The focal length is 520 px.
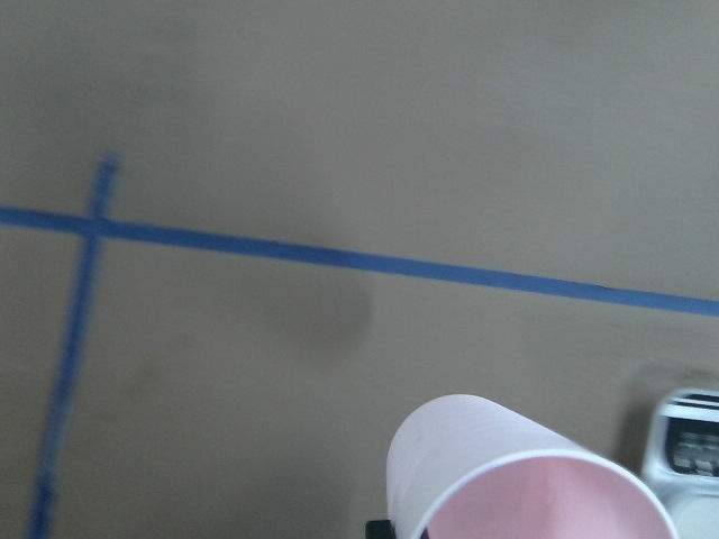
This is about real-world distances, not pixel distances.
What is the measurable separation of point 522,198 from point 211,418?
0.21 meters

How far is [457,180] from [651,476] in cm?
21.1

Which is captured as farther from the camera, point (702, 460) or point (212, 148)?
point (702, 460)

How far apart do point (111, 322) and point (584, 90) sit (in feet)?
0.97

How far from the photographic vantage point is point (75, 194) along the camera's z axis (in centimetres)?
27.0

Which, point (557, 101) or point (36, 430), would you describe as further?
point (557, 101)

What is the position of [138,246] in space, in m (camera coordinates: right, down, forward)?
(-0.116, -0.014, 0.275)

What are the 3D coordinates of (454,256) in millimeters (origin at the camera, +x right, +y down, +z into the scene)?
(54, -9, 297)

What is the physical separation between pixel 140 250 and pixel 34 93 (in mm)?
96

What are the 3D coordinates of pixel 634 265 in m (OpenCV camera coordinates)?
(0.164, -0.004, 0.312)

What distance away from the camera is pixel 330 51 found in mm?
286

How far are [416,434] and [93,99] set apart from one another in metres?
0.23

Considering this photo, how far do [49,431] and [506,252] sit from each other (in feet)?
0.87

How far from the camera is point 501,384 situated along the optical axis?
11.89 inches

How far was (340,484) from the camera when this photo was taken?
0.29 m

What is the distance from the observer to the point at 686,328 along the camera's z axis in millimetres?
317

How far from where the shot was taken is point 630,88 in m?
0.31

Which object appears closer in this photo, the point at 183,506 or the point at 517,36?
the point at 183,506

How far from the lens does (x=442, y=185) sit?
0.30 metres

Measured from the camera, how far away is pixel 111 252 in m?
0.27

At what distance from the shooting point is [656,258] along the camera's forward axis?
0.31m
